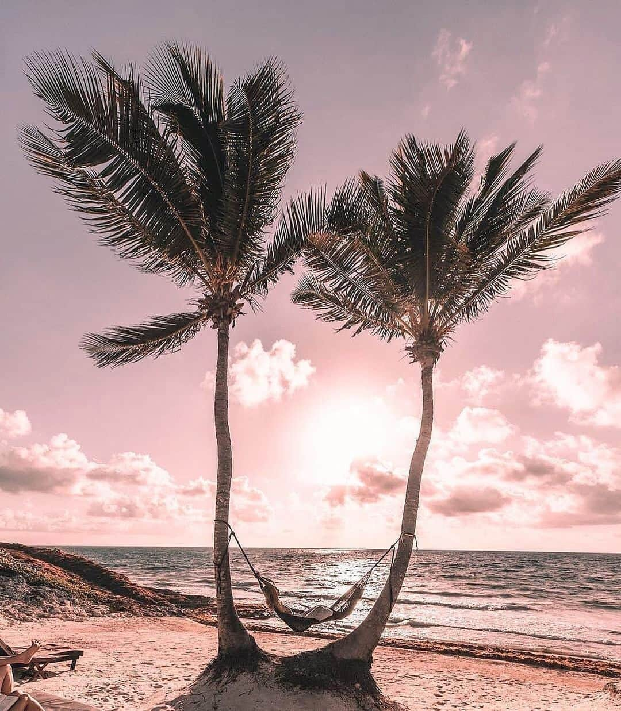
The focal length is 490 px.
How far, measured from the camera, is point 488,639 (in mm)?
12891

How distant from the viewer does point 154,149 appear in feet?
20.1

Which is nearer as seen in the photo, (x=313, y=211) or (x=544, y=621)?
(x=313, y=211)

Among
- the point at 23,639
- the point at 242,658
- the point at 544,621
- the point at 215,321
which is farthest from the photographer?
the point at 544,621

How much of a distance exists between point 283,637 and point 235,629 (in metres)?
6.77

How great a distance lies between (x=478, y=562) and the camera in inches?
2203

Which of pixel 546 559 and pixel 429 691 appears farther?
pixel 546 559

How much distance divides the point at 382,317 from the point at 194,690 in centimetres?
555

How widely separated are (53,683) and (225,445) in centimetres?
374

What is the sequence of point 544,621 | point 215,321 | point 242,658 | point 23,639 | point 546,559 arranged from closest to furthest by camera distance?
point 242,658 → point 215,321 → point 23,639 → point 544,621 → point 546,559

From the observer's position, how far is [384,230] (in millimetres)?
7285

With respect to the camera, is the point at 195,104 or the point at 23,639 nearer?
the point at 195,104

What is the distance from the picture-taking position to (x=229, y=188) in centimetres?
642

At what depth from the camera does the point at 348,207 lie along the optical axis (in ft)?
23.1

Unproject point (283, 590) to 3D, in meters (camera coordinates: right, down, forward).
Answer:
(-1.31, 11.27, 23.64)

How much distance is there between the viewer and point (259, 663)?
5.91 metres

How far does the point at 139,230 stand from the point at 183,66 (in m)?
2.16

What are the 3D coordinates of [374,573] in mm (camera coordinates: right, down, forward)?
(5376, 18486, 41625)

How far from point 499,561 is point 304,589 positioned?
1688 inches

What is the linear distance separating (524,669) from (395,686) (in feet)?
11.3

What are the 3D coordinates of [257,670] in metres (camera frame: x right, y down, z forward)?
(-0.63, 3.72, 5.81)

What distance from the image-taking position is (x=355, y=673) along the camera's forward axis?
5.83 metres

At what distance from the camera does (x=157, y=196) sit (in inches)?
249
